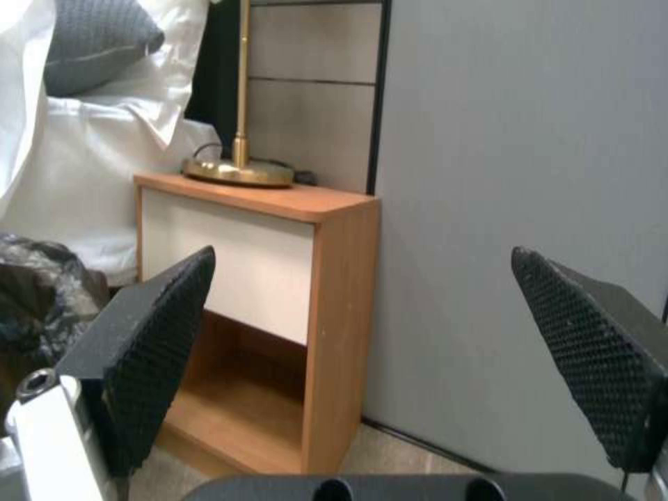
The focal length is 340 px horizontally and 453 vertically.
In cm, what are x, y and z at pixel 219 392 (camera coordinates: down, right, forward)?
(23.9, -25.6, 75.8)

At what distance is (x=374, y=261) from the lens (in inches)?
29.33

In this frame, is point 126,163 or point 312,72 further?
point 312,72

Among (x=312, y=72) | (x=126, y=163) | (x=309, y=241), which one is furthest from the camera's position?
(x=312, y=72)

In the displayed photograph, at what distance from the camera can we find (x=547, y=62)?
562 mm

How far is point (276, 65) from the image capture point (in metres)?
0.787

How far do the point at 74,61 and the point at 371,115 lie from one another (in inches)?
20.54

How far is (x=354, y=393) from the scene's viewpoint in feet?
2.471

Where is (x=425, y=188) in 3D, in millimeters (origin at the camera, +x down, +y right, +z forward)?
(-96, 186, 685)

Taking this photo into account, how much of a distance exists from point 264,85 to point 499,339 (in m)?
0.671

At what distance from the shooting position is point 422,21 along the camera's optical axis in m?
0.637

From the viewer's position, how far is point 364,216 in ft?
2.115

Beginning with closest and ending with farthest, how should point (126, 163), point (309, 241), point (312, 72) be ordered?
point (309, 241) → point (126, 163) → point (312, 72)

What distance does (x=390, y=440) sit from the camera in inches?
31.10

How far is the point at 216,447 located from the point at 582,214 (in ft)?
2.389

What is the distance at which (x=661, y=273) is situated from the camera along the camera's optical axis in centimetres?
54.1

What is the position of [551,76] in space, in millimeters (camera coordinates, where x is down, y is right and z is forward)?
(-221, 367, 563)

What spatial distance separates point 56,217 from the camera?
51.7 cm

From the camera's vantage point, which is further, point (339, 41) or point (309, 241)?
point (339, 41)

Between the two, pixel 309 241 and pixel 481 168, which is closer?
pixel 309 241

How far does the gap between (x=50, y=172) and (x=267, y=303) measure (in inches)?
13.92

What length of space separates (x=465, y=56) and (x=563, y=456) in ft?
1.983

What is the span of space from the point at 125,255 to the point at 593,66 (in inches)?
32.60
